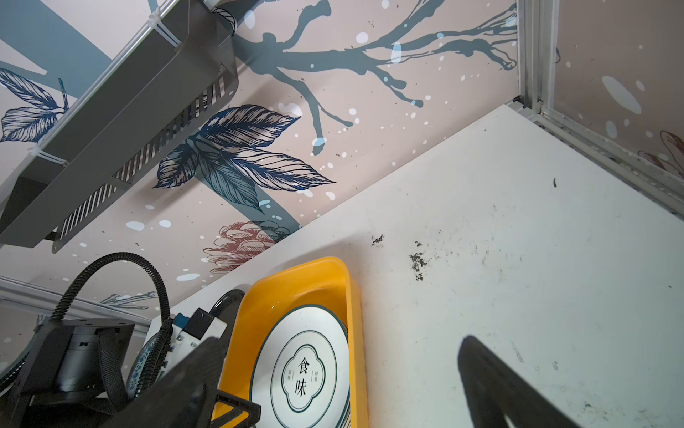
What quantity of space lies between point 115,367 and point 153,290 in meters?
0.560

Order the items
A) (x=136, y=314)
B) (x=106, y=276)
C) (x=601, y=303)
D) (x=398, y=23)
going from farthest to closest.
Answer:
(x=136, y=314) > (x=106, y=276) > (x=398, y=23) > (x=601, y=303)

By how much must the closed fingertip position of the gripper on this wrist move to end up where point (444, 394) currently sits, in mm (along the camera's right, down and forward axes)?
(128, 160, 200)

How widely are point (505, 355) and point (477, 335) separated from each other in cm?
3.3

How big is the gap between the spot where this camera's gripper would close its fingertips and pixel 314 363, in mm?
314

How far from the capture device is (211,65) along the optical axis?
0.813ft

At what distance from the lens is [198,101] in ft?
0.887

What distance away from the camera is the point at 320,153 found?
0.515 m

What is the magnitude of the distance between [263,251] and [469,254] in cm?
51.7

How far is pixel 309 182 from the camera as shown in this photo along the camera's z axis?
556 mm

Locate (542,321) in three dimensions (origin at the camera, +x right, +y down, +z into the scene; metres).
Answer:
(0.240, 0.122, 0.284)

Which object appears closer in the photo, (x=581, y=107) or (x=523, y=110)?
(x=581, y=107)

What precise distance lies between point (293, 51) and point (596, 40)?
0.433 metres

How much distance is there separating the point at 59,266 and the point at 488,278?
3.058ft

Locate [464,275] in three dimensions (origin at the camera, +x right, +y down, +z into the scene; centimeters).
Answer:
(18.4, 8.9, 35.4)

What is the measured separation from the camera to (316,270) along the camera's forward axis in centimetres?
43.5

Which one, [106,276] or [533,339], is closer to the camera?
[533,339]

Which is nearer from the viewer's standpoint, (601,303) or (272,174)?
(601,303)

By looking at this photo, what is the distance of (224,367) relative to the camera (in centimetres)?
39.8

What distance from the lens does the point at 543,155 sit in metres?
0.385

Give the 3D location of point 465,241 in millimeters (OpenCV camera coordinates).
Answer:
(198, 45, 380)

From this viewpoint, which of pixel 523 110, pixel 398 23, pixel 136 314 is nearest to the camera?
pixel 398 23

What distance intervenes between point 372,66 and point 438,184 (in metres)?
0.234

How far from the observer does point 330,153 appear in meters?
0.518

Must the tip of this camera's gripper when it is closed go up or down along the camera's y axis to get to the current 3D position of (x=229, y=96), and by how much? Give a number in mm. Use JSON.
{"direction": "up", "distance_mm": 170}

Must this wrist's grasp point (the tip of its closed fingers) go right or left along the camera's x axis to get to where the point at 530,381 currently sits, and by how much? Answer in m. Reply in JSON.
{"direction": "right", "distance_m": 0.210}

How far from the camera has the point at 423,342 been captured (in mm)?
336
